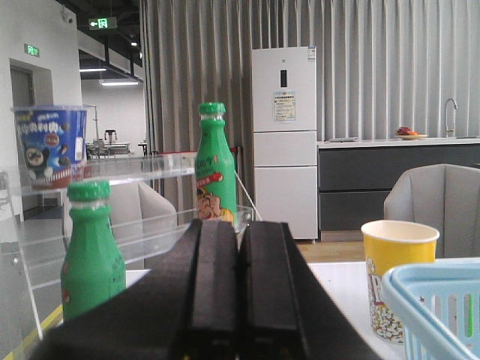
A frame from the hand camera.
The snack cup near <50, 131> is not as close as the popcorn cup near <394, 243> to which side edge of the photo, right or left? right
With a barrier placed midway between the snack cup near <50, 131> and the popcorn cup near <394, 243>, which side of it in the image, left or right, would the arm reach to grab the popcorn cup near <394, 243>? right
